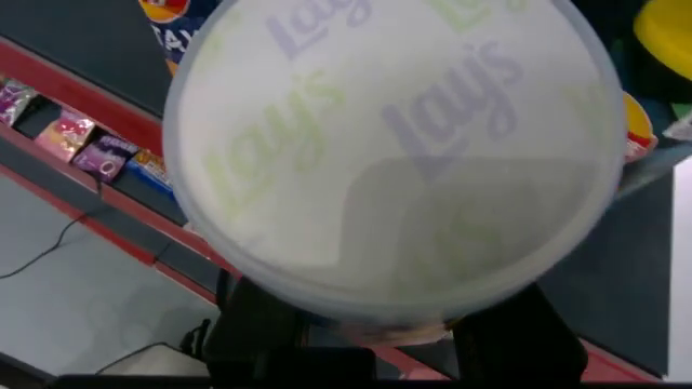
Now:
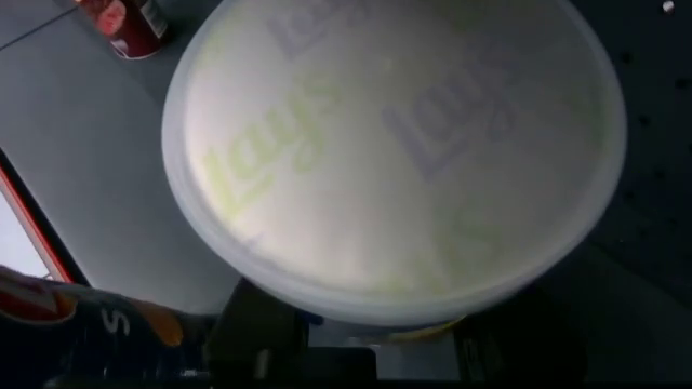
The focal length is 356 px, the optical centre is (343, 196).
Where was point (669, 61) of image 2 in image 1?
out of view
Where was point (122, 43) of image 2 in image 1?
out of view
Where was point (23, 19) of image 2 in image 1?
out of view
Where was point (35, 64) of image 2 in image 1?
out of view
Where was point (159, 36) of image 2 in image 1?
out of view
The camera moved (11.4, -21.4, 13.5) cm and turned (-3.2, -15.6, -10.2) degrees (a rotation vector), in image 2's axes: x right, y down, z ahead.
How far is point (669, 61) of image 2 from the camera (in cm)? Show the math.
Same point in image 1: out of view, so can't triangulate
Depth by eye ≈ 15.0 cm
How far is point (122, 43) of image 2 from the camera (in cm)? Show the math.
Same point in image 1: out of view, so can't triangulate
Depth by eye ≈ 35.5 cm
